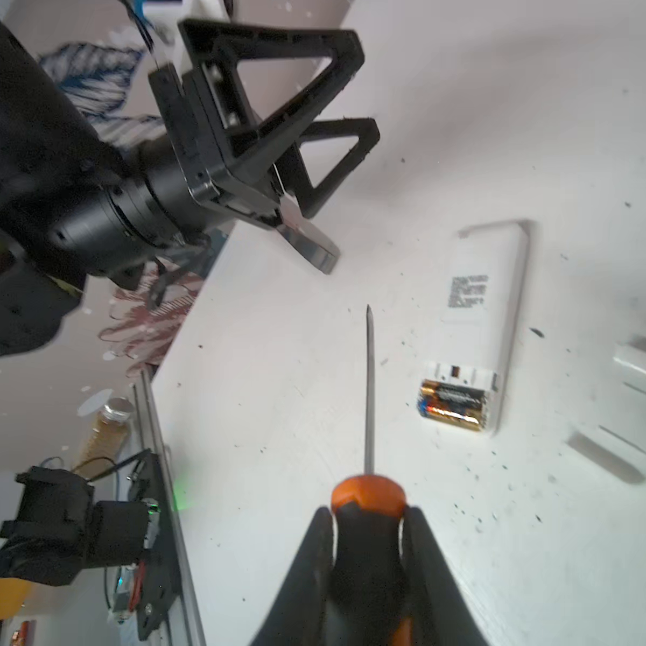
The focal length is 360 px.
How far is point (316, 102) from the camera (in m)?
0.168
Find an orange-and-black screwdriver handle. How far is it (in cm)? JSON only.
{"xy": [369, 499], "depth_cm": 8.5}
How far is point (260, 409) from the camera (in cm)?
38.0
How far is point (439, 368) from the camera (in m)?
0.235
